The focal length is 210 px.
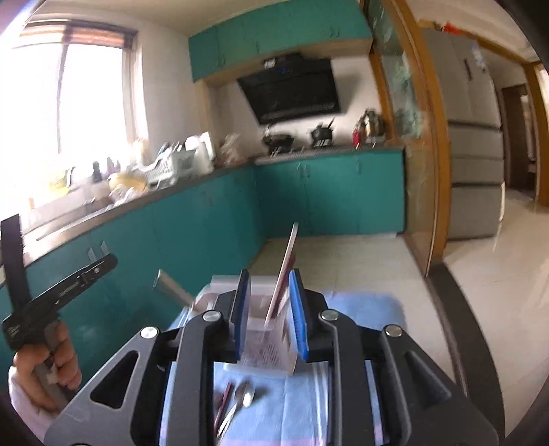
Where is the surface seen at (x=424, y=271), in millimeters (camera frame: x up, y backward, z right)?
(-314, -1087, 992)

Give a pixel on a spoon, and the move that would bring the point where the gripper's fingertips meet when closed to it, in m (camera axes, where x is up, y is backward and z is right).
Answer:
(245, 395), offset (-0.253, -0.138, -0.044)

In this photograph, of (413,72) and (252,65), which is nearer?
(413,72)

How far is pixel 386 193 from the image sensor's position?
155.3 cm

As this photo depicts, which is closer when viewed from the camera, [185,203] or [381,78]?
[185,203]

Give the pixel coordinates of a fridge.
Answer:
(474, 137)

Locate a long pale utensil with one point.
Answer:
[285,271]

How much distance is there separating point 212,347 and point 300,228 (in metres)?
1.866

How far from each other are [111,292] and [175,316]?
15.14 inches

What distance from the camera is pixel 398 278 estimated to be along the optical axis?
1162 mm

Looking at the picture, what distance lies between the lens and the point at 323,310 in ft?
0.271

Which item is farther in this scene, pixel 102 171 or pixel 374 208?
pixel 374 208

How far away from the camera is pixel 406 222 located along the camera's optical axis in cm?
155.9

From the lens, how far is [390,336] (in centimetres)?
6.2

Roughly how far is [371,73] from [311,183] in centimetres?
140.7

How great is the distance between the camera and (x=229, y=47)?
1490 mm

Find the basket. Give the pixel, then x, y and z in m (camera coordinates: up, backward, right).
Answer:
[264,353], at (-0.197, -0.276, -0.010)

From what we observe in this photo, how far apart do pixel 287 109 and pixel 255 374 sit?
7.014ft

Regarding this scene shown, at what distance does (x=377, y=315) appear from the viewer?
0.380 m

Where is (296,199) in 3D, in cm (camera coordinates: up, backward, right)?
(20.2, -182.0, 21.7)

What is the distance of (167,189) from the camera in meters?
0.902
